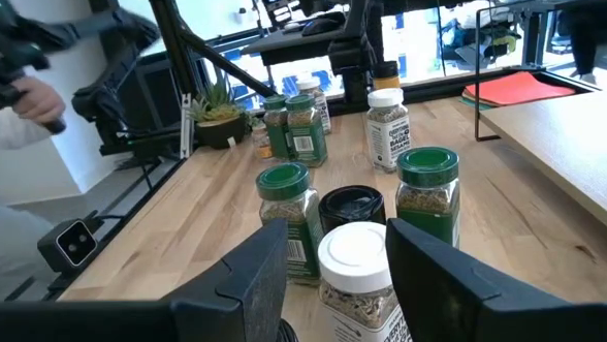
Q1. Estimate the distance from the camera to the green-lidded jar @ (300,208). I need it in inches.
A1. 10.4

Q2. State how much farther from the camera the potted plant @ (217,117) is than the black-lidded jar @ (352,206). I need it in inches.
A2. 17.2

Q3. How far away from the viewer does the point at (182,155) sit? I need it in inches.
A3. 27.7

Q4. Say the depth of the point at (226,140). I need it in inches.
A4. 26.9

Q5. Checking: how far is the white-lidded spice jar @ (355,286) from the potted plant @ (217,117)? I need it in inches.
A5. 22.2

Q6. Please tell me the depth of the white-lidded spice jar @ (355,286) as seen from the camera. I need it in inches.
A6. 6.4

